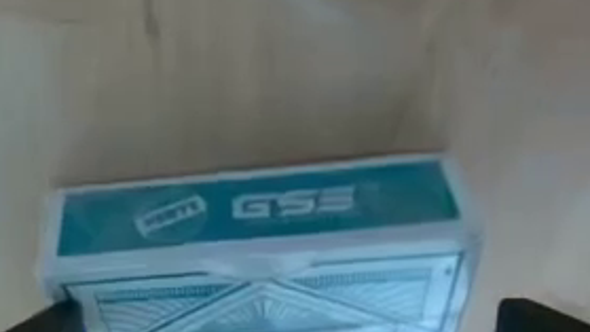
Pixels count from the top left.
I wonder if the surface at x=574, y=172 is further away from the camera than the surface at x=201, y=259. Yes.
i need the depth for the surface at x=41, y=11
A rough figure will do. About 10 centimeters.
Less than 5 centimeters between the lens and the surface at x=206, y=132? No.
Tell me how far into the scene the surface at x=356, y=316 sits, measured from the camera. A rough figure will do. About 11 centimeters.
